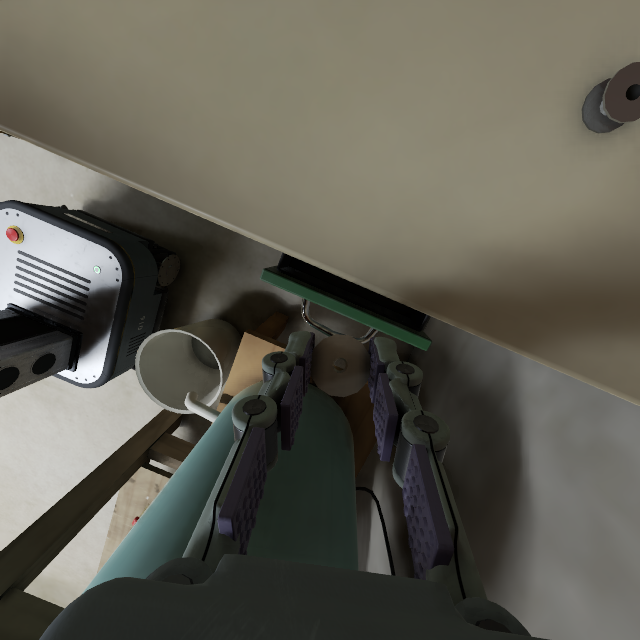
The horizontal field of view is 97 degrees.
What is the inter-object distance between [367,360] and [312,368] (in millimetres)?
28

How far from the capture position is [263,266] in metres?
0.946

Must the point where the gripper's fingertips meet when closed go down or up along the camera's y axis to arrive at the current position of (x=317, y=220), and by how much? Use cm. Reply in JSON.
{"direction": "up", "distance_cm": 7.9}

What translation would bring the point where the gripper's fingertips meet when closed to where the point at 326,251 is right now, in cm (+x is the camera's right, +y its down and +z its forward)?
(-0.6, -6.3, 1.8)

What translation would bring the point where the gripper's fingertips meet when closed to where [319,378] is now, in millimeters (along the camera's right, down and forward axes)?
(-10, 5, 5)

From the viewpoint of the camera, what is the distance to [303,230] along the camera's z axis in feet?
0.506

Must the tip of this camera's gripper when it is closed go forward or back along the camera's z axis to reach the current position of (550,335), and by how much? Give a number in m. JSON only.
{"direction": "forward", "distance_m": 0.018}

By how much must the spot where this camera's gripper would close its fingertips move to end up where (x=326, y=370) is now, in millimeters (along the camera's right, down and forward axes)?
(-7, 1, 6)

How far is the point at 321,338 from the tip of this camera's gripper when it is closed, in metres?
0.853

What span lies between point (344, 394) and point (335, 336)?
0.097 ft

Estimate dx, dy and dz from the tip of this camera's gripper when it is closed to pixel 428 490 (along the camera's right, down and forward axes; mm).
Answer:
(17, 18, -68)

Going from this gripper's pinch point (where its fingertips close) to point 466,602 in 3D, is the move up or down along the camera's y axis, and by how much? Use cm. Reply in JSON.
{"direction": "down", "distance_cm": 2.5}

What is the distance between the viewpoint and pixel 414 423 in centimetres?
8.9

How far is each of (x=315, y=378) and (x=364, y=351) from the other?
29 mm

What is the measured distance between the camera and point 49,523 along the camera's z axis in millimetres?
646

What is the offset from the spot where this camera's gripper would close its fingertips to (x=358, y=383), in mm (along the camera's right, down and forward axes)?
(10, 7, 4)

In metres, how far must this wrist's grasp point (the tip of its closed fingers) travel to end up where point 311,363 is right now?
0.016

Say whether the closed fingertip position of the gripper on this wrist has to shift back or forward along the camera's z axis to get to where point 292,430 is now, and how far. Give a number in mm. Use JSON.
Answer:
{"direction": "back", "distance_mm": 33}

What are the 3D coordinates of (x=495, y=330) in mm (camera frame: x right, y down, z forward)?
(99, 6, 158)

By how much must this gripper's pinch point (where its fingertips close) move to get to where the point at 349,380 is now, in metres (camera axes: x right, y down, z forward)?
(0.005, 0.006, 0.004)
